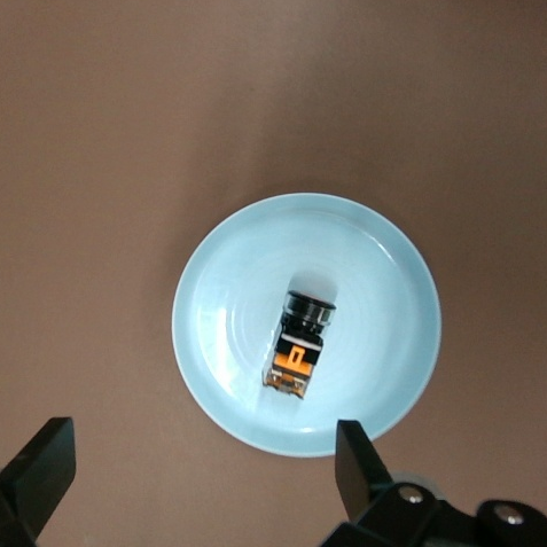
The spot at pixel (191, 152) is 0cm above the table.
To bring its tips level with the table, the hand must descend 17cm.
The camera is 32cm above the table.
